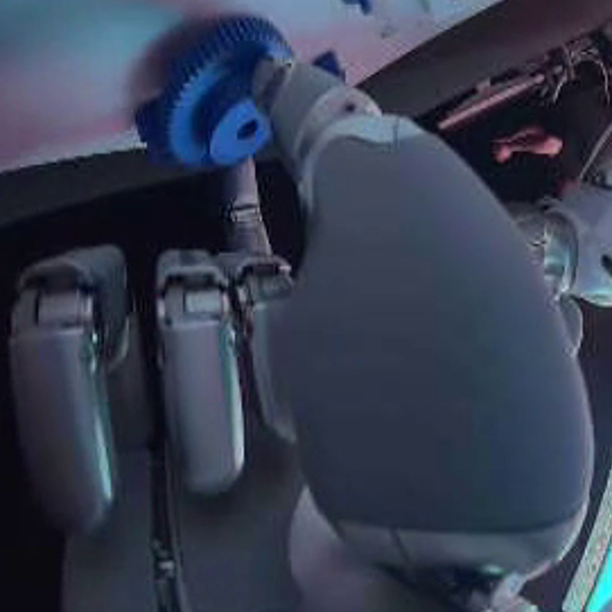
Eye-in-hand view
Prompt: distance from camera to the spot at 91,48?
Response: About 2.6 inches.

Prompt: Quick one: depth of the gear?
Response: About 4.4 inches.

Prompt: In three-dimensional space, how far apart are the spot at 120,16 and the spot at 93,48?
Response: About 0.6 inches.

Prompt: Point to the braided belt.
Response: I can't see the braided belt here.

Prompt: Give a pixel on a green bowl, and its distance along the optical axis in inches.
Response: The camera can't see the green bowl from here.

